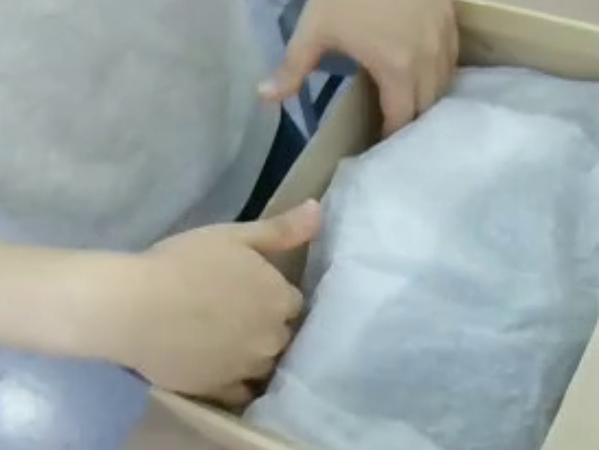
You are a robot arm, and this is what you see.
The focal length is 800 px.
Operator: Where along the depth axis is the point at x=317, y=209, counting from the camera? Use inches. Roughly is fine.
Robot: 19 inches
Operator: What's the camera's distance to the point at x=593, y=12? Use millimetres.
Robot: 656 millimetres
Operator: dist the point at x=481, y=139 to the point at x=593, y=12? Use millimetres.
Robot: 244 millimetres
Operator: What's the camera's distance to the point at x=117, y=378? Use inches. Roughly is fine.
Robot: 71 inches
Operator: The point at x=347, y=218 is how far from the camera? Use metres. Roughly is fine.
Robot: 0.49 metres
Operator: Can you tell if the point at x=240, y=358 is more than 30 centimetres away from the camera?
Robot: yes
